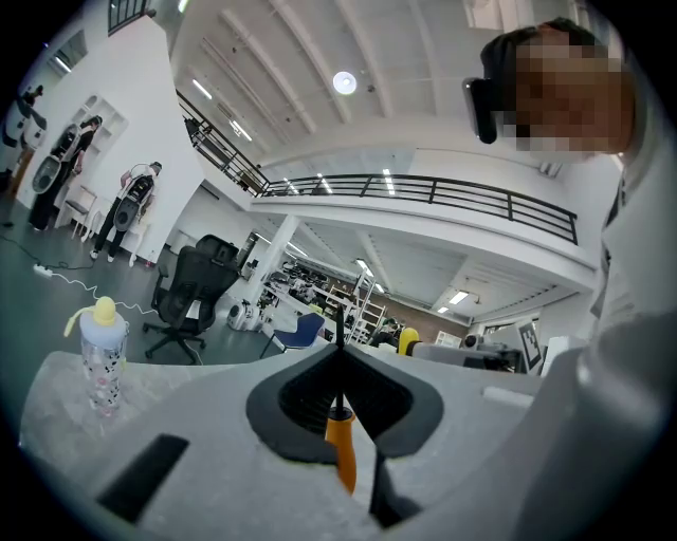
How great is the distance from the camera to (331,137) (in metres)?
4.35

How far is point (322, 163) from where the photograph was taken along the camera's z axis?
5.73 metres

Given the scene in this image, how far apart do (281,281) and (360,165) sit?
481.1 cm

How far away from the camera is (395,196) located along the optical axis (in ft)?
8.68

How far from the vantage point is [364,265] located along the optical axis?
4150 millimetres

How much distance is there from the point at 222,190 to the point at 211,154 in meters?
1.17

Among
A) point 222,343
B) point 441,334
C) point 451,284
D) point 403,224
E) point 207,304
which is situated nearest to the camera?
point 207,304

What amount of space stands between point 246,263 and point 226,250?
578.4 centimetres

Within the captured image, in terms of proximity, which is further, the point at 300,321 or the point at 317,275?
the point at 317,275

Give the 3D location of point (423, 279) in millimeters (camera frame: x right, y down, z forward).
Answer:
(2351, 381, 4094)

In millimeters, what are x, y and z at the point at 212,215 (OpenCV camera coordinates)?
(-3992, -1608, 4156)

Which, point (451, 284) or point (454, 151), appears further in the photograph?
point (451, 284)

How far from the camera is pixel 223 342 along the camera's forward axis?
65.08 inches

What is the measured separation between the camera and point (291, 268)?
9.592 feet

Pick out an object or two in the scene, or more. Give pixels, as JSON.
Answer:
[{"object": "orange-handled screwdriver", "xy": [341, 450]}]

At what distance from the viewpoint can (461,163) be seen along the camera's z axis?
2.39 metres

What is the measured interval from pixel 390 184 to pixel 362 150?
200.2cm

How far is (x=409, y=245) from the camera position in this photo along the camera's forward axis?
2.98m
